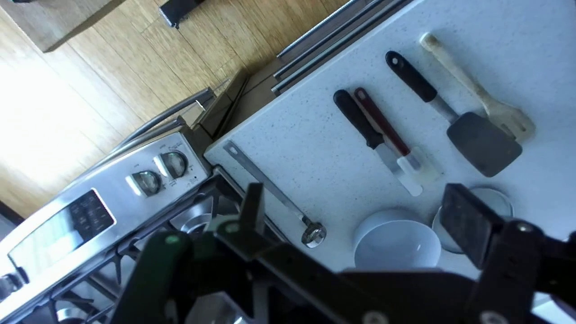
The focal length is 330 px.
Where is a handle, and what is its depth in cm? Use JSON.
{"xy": [347, 105], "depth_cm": 59.3}
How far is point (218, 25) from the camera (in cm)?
147.0
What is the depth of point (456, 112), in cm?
61.0
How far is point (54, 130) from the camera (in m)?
1.718
